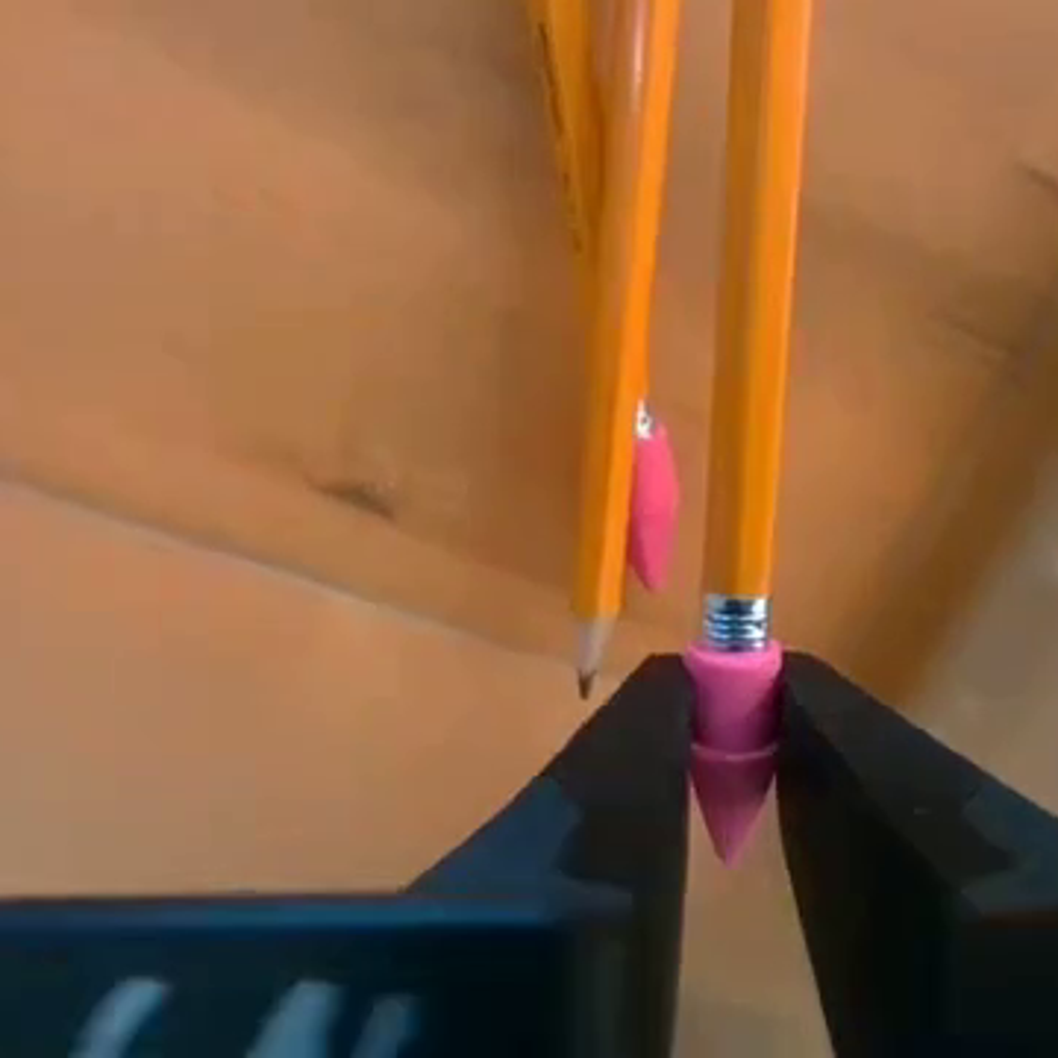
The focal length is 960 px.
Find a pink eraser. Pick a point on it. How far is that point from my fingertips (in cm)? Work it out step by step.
Where the fingertips would meet: at (744, 694), depth ≈ 10.9 cm
Pink eraser: at (653, 468), depth ≈ 14.4 cm
Ahead = object depth - fingertip depth = 14.4 - 10.9 = 3.5 cm
Right of the fingertips ≈ -1.0 cm
Down from the fingertips ≈ -2.8 cm
Distance = √(ahead² + right² + down²) = √(3.5² + (-1.0)² + (-2.8)²) = 4.6 cm
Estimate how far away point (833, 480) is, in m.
0.156
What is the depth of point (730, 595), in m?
0.099
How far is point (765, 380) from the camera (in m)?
0.097
